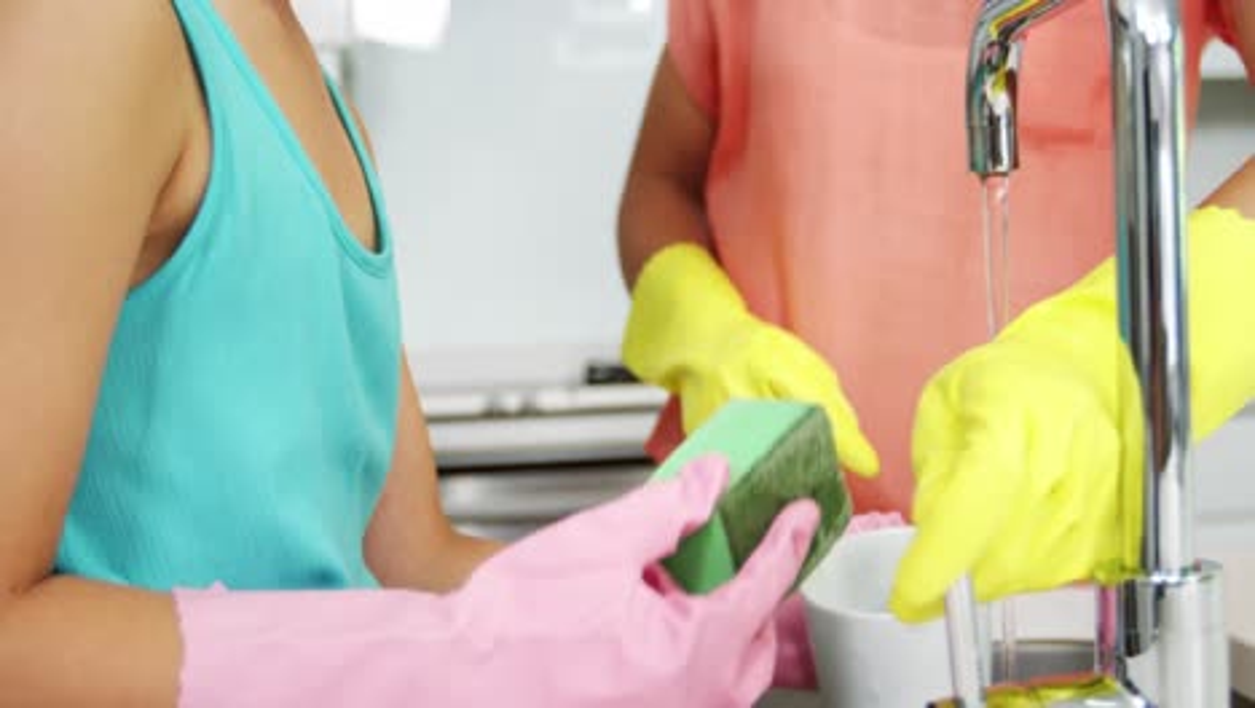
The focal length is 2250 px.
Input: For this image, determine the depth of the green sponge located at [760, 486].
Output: About 1.08 meters.
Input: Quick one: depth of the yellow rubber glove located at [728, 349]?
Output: It's about 1.48 meters away.
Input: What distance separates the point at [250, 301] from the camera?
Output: I'd say 1.12 meters.
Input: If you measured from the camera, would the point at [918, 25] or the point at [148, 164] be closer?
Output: The point at [148, 164] sits closer.
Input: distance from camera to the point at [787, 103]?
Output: 1.58 meters, roughly.
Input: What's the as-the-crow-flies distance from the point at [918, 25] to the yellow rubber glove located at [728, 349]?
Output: 0.26 meters or so.
